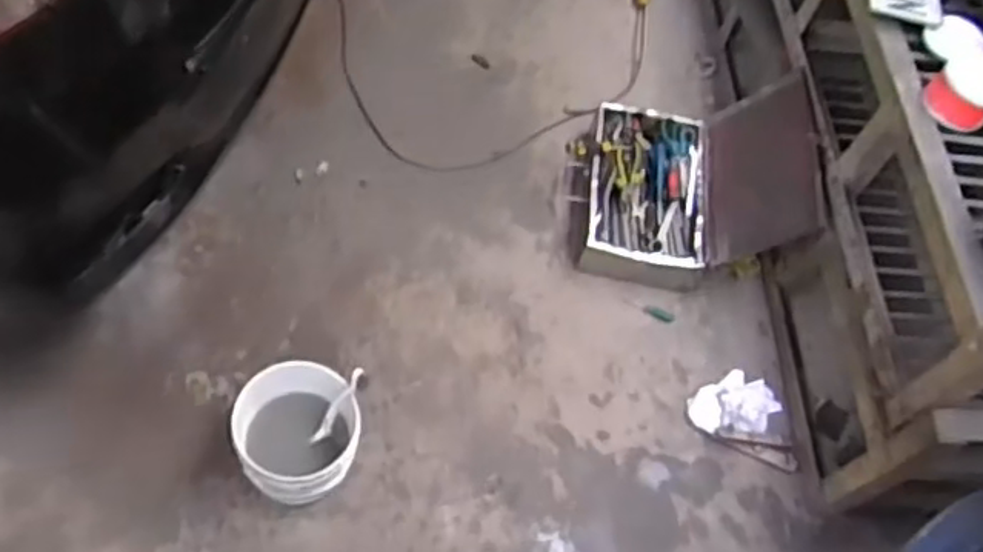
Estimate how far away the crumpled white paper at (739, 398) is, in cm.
163.3
